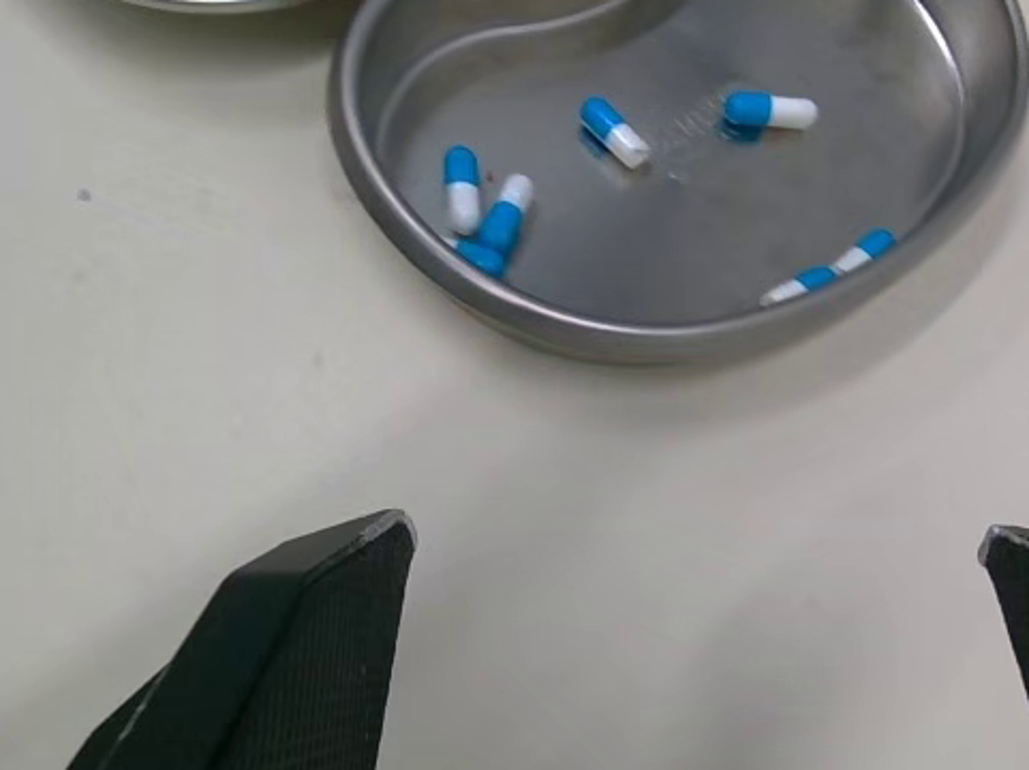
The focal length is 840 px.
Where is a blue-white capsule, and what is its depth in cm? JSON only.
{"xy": [604, 120], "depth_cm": 19.5}
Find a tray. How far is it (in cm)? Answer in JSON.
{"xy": [642, 268], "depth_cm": 18.8}
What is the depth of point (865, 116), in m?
0.22
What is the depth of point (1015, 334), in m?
0.20
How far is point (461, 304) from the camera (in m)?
0.18
